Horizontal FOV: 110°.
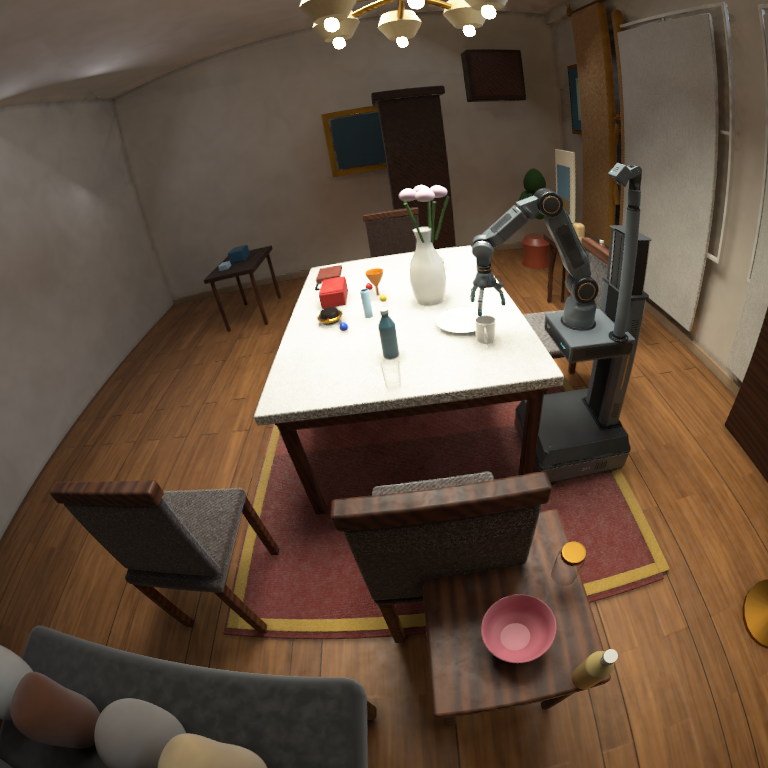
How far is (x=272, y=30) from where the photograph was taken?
304.9 centimetres

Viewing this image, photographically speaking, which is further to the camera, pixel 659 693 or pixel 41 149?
pixel 41 149

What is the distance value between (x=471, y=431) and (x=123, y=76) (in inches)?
198.89

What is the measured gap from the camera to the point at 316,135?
4063 millimetres

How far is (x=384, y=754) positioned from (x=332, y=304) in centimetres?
215.1

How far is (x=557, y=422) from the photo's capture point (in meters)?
1.918

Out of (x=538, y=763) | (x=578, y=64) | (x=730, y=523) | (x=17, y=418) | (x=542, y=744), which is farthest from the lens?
(x=578, y=64)

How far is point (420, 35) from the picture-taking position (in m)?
3.341

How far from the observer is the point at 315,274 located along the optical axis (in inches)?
106.86

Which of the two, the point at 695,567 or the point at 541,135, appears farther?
the point at 541,135

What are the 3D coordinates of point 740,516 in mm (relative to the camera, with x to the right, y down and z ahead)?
(1876, 697, 1423)

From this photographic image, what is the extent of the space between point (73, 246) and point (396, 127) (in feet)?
11.657

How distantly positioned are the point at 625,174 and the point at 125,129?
5.630m

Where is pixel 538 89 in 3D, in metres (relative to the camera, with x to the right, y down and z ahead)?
(1.882, -3.587, 3.681)

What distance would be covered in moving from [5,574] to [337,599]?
2.500 meters

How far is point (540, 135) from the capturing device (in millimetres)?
4038

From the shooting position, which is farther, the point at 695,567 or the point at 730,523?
the point at 730,523

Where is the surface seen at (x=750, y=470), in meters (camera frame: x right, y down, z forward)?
(2.161, 0.510, 1.610)

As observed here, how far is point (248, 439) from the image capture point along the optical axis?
2.568m

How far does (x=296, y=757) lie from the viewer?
0.671 metres

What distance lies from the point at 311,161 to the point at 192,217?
69.04 inches

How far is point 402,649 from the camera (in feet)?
4.467

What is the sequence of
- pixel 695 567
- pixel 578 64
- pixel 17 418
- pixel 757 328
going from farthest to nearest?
pixel 578 64
pixel 17 418
pixel 757 328
pixel 695 567
